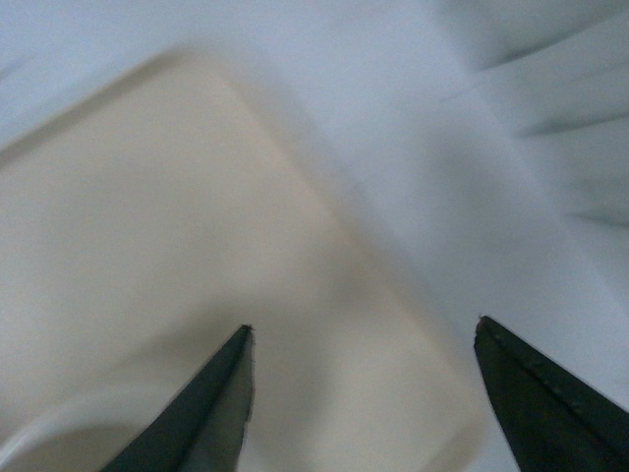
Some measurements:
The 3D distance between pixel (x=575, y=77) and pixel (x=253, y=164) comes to twenty centimetres.
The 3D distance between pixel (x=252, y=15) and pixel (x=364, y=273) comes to fifteen centimetres.
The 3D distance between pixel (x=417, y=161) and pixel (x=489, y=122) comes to five centimetres.
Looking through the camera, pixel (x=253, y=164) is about twenty-two centimetres away.
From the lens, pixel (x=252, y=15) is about twenty-one centimetres away.
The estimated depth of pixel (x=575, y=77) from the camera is twenty-three centimetres.
